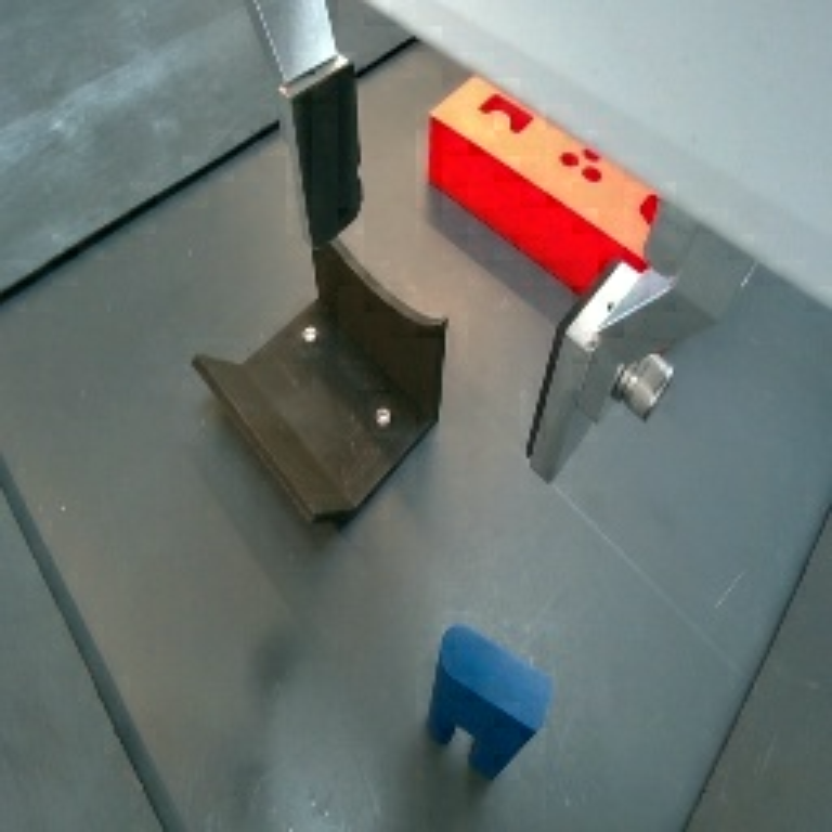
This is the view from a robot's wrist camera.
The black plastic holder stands 0.063 metres high.
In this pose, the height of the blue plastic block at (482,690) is 0.100 metres.
